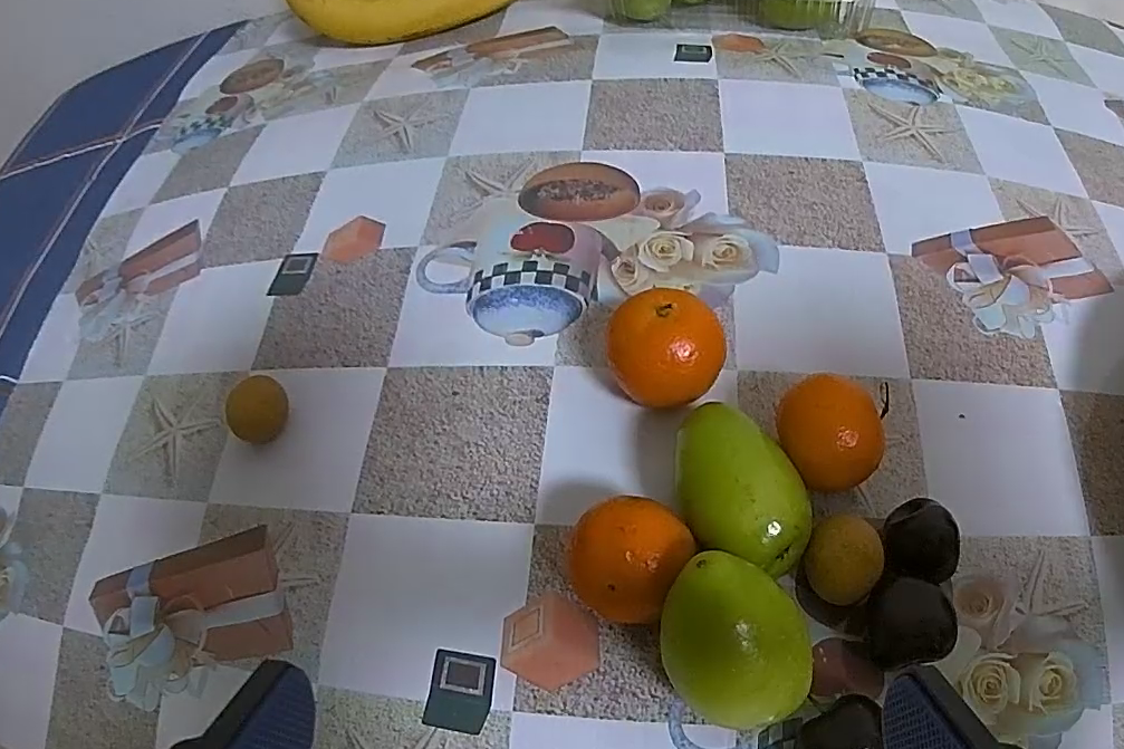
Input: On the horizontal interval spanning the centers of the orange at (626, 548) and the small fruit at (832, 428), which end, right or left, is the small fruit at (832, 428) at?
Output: Right.
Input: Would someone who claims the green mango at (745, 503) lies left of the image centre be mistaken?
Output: Yes.
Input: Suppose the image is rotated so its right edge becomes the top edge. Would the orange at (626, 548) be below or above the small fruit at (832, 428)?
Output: Below.
